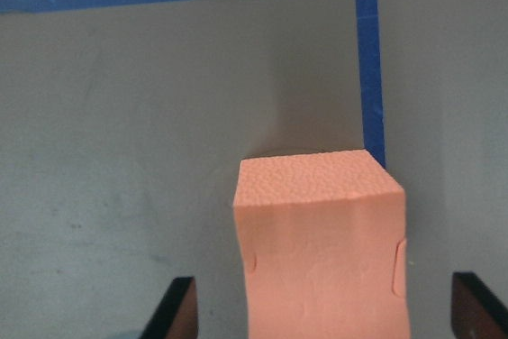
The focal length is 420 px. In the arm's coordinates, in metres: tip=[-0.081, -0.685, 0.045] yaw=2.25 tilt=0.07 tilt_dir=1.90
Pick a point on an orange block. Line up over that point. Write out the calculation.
Orange block: at (319, 217)
Where the gripper would land: (321, 283)
Gap right in the image ~ -0.003 m
Gap up in the image ~ 0.032 m
Image right, in the arm's axes = (cos(yaw), sin(yaw)) = (cos(2.25), sin(2.25)) = (-0.628, 0.778)
Image up, in the arm's axes = (-sin(yaw), cos(yaw)) = (-0.778, -0.628)
Move = gap right * image right + gap up * image up = -0.003 * (-0.628, 0.778) + 0.032 * (-0.778, -0.628) = (-0.023, -0.022) m
Target = tip + move = (-0.081, -0.685) + (-0.023, -0.022) = (-0.104, -0.707) m
Length of the move = sqrt((-0.023)**2 + (-0.022)**2) = 0.032 m
Lined up before moving (within 0.02 m)? 0.032 >= 0.02, so no
